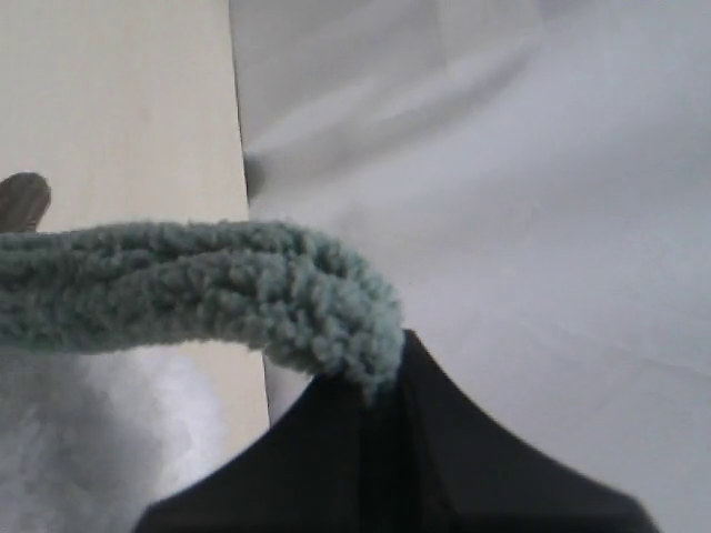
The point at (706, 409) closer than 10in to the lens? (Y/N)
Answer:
N
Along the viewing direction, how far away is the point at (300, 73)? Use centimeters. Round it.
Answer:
About 53cm from the camera.
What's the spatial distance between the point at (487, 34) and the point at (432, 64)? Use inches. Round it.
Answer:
roughly 2in
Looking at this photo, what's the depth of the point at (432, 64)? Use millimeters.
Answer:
The point at (432, 64) sits about 462mm away.
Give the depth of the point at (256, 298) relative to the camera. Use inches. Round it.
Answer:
It's roughly 4in from the lens.
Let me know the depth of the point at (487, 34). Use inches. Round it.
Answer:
Somewhere near 17in.
